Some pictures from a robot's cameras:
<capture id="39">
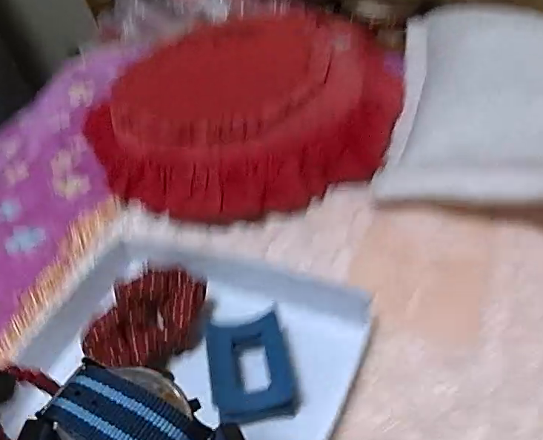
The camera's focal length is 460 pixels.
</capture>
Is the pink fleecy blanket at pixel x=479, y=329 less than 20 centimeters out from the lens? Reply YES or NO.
NO.
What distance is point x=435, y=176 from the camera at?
About 34.5 centimeters.
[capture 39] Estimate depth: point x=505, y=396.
About 24.1 centimeters.
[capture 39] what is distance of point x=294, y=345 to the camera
About 28.4 centimeters.
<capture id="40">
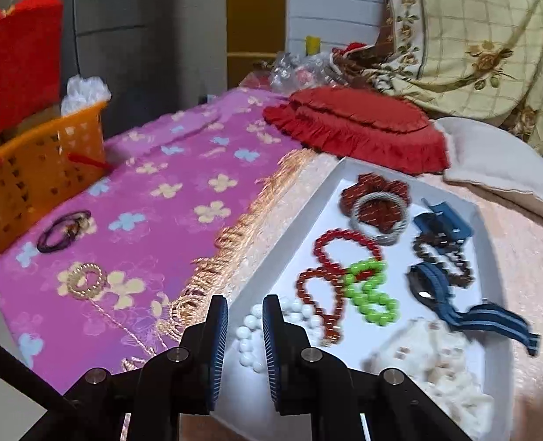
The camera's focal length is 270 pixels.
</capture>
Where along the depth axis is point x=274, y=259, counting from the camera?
About 20.5 centimeters.
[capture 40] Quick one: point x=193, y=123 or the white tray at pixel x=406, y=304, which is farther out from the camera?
Point x=193, y=123.
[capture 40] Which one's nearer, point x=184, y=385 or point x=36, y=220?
Point x=184, y=385.
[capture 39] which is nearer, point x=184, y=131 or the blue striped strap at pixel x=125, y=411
The blue striped strap at pixel x=125, y=411.
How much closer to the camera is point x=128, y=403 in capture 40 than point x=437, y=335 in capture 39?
22.0 centimeters.
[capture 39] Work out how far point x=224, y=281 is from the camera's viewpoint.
About 32.2 centimeters.
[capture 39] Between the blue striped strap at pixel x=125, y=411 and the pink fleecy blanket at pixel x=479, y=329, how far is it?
About 25.1 centimeters.
